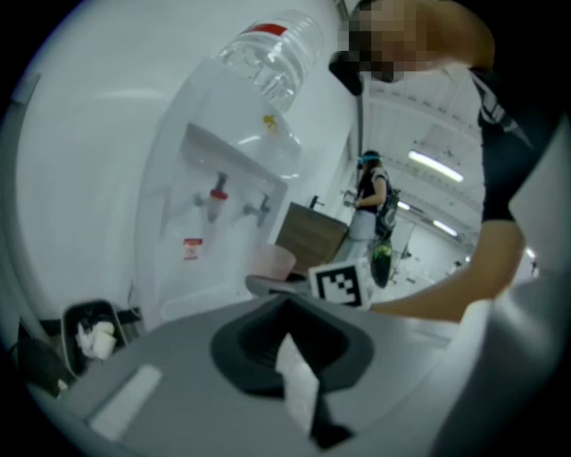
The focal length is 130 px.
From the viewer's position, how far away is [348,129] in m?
1.601

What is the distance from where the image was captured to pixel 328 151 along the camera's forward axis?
1311mm

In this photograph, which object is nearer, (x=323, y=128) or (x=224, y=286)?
(x=224, y=286)

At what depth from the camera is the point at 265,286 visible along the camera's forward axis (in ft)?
0.634

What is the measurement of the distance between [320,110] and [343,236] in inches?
40.00

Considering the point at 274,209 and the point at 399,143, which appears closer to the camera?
the point at 274,209

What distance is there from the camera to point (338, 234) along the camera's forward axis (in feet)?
3.046

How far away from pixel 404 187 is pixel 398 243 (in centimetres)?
191.9

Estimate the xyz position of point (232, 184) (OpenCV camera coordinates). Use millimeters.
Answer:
(-99, -81, 229)

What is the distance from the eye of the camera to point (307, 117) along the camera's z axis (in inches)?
30.47

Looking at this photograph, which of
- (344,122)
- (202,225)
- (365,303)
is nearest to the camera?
(365,303)

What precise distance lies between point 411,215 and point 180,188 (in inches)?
235.39

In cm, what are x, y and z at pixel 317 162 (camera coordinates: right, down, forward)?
(28.8, -62.7, 117.8)

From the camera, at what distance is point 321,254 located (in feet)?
3.228

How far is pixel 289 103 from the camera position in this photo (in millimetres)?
288

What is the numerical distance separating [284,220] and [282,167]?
0.837 meters

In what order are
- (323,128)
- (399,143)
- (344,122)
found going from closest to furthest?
(323,128) < (344,122) < (399,143)

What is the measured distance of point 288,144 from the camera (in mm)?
254

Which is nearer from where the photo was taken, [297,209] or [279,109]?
[279,109]

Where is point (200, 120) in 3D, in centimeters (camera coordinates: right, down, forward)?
(-10.1, -12.7, 11.6)

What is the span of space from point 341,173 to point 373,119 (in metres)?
1.350

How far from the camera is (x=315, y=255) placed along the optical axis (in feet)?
3.287

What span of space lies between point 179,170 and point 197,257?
155mm
